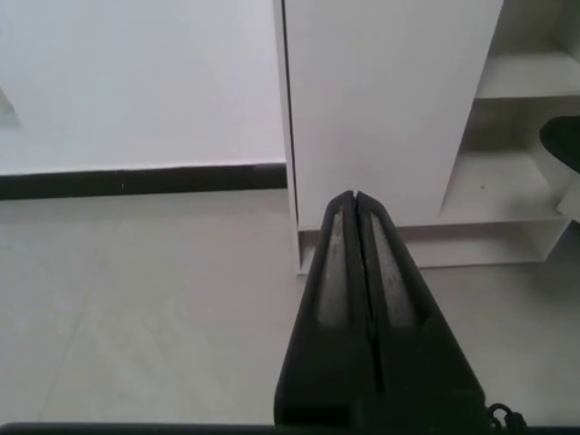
Prompt: depth from camera for the spot at (255, 121)
A. 56 centimeters
B. 89 centimeters
Response: B

Prompt: What's the camera's distance to the spot at (85, 109)?
A. 61 centimeters
B. 43 centimeters
C. 87 centimeters
Response: C

Prompt: Check if the spot at (569, 23) is closer to camera than the spot at (128, 259).
A. No
B. Yes
Response: B

Prompt: What's the 3D distance the spot at (180, 282) to the spot at (255, 121)?
A. 20 centimeters
B. 39 centimeters
Response: B

Prompt: what depth is the spot at (543, 40) at
A. 158 centimeters
B. 341 centimeters
C. 73 centimeters
D. 737 centimeters
Response: C

Prompt: Along the viewing direction, how far away is the spot at (558, 40)?
A. 161 centimeters
B. 71 centimeters
C. 47 centimeters
D. 107 centimeters
Response: B

Prompt: depth of the spot at (180, 282)
A. 181 centimeters
B. 85 centimeters
Response: B

